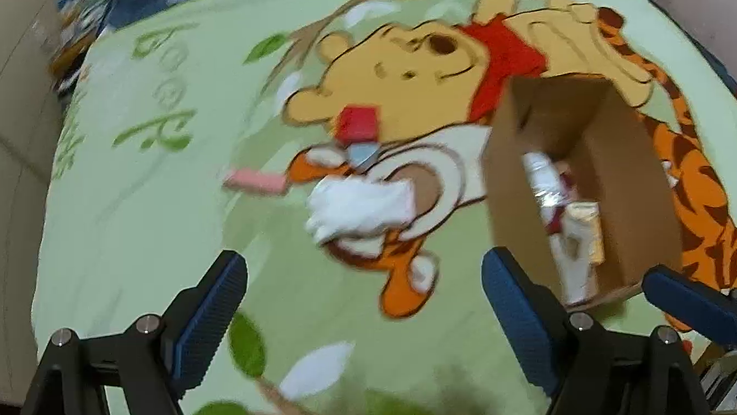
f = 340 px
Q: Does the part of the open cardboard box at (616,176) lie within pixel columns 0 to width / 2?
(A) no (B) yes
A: A
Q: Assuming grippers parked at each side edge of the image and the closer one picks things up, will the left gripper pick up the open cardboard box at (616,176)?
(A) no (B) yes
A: A
